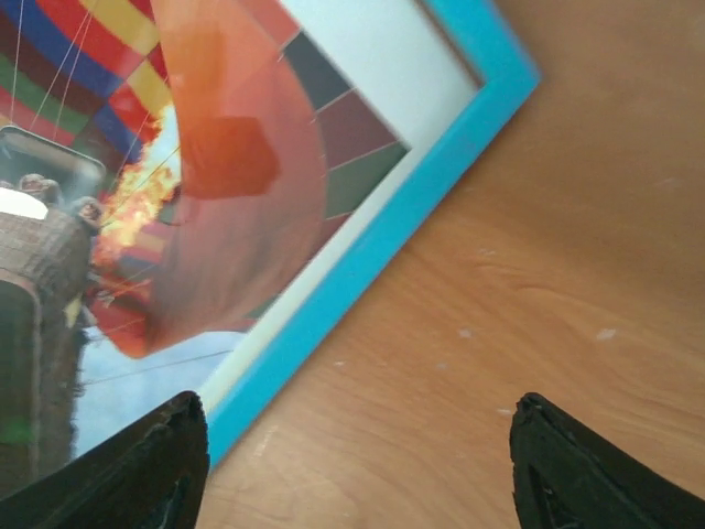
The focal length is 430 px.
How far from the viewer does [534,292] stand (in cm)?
23.8

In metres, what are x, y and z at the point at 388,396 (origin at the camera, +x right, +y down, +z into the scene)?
(0.021, 0.077, 0.248)

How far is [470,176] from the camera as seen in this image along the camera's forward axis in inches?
9.82

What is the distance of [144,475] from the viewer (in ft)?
0.218

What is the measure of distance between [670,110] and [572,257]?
0.314ft

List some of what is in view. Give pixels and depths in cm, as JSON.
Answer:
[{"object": "white mat", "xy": [375, 66], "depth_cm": 25.1}]

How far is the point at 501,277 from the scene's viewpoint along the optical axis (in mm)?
242

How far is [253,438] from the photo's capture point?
26.0 centimetres

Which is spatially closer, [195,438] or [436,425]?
[195,438]

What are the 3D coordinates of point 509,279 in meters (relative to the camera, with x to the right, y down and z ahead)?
(0.088, 0.009, 0.241)

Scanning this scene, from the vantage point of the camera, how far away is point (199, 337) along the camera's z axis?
0.258 m

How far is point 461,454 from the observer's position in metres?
0.239

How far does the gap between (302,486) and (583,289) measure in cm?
19.6

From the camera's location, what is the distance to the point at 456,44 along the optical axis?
0.250m

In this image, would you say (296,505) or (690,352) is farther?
(296,505)

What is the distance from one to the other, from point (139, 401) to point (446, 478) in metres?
0.187

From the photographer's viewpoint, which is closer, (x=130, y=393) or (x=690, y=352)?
(x=690, y=352)

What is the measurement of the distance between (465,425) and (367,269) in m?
0.103
